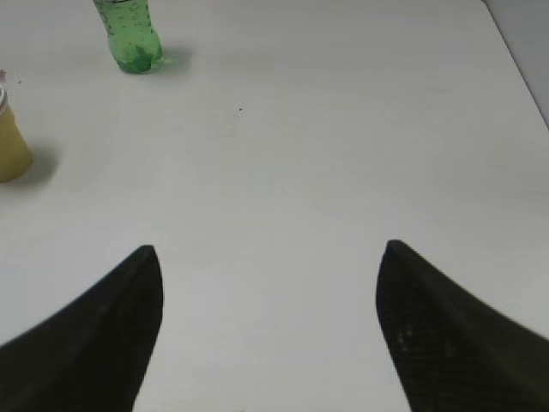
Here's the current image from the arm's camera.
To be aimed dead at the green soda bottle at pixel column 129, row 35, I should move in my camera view up.
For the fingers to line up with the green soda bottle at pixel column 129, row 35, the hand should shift 151mm left.
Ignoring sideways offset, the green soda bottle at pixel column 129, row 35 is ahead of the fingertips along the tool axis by 407mm.
